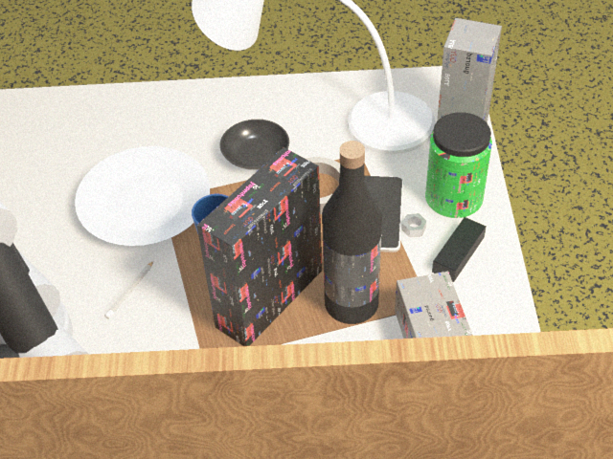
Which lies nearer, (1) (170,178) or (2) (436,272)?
(2) (436,272)

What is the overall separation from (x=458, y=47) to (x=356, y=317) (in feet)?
1.36

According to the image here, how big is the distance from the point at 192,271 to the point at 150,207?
14.2 cm

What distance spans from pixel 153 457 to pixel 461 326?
55.8 cm

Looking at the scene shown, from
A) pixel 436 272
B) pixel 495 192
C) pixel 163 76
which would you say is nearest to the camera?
pixel 436 272

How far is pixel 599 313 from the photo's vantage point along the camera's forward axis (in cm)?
229.3

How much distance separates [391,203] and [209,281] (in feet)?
1.15

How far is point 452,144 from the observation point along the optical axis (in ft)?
4.46

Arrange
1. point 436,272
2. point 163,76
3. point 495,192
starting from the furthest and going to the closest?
point 163,76, point 495,192, point 436,272

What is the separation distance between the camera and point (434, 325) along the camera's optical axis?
1246 mm

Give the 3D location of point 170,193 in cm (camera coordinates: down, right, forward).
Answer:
(-5.6, -21.2, 150.4)

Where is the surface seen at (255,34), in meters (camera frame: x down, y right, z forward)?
(-0.306, -0.081, 1.523)

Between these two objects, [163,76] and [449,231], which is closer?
[449,231]

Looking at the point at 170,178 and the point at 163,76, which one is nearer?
the point at 170,178

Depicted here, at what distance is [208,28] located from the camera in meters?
1.48

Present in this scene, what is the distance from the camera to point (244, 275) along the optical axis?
1211 mm

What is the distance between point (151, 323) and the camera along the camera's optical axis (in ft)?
4.43

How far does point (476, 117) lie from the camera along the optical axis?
1.39 metres

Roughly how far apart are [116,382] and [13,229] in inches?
19.24

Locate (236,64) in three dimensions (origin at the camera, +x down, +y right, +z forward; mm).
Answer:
(-500, -213, 2930)

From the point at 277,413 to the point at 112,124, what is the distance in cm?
97.7

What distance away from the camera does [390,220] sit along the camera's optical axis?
144.8 centimetres

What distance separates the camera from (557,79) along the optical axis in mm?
2835
